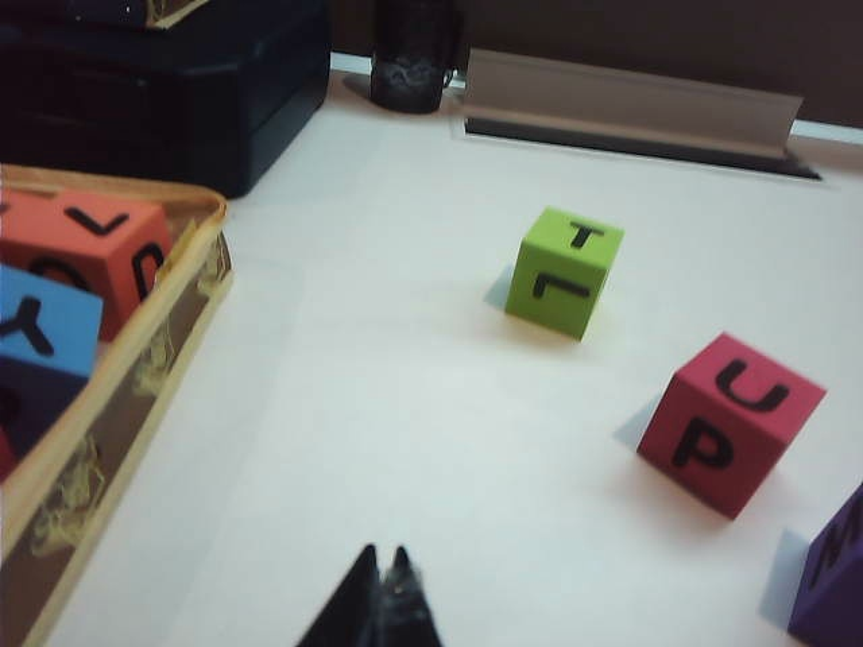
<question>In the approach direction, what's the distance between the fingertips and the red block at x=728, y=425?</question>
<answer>approximately 141 mm</answer>
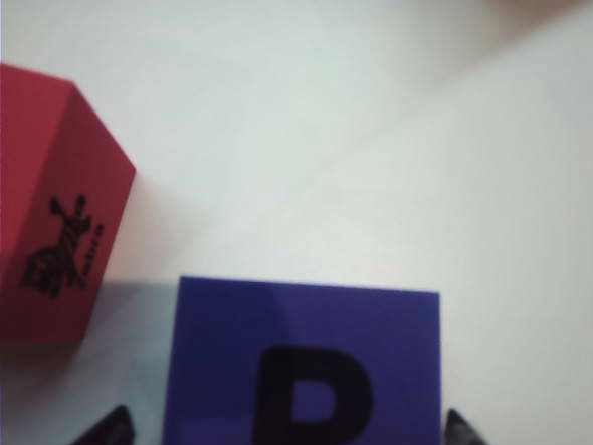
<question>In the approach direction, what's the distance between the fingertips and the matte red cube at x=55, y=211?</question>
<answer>approximately 19 mm</answer>
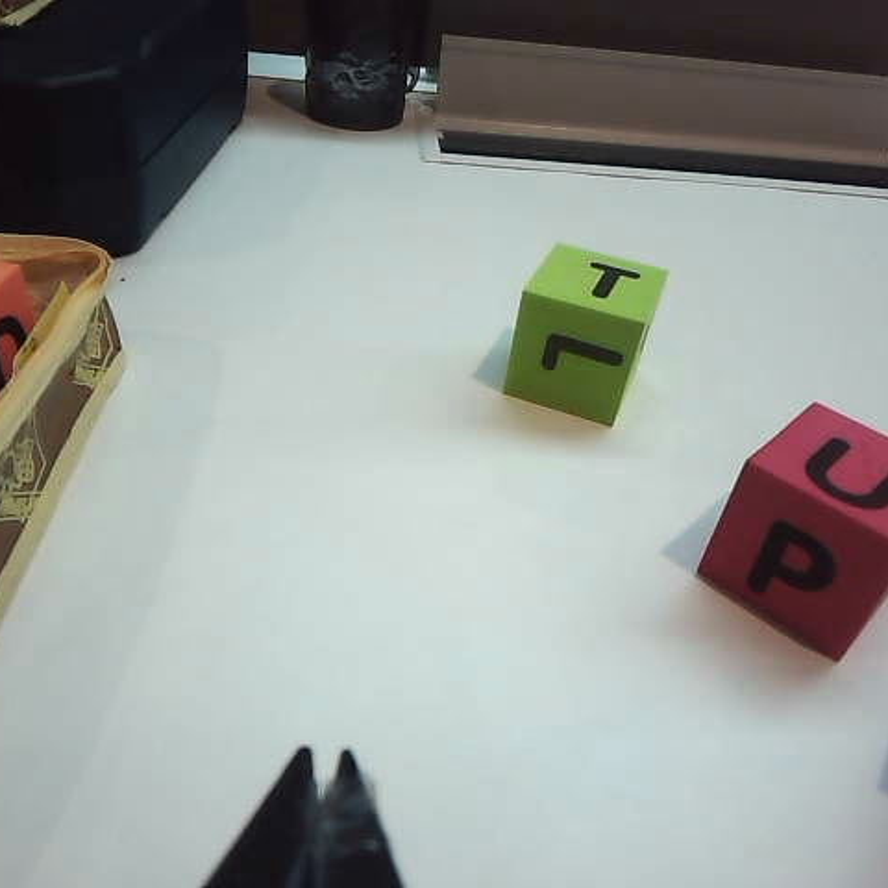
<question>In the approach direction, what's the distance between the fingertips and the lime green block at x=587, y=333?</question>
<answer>approximately 248 mm</answer>
